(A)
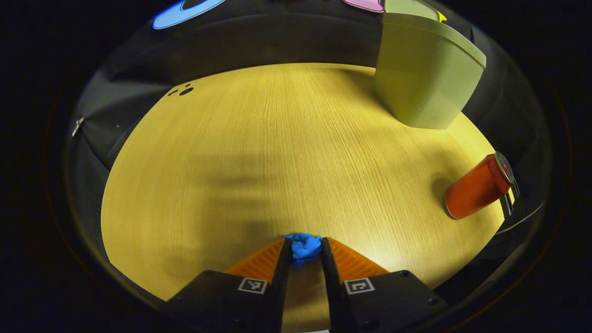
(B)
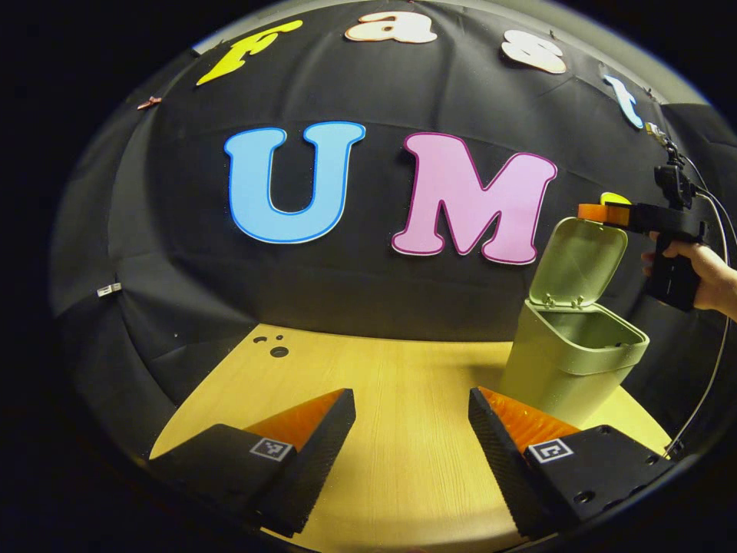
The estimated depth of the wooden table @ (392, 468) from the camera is 0.284 metres.
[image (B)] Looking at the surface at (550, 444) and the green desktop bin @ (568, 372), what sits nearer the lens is the surface at (550, 444).
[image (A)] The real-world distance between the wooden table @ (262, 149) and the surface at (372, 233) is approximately 0.183 metres.
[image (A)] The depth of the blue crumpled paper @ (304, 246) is 0.125 metres.
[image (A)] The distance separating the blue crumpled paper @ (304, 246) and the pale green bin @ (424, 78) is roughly 0.319 metres.
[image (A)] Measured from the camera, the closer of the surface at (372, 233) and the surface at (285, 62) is the surface at (372, 233).
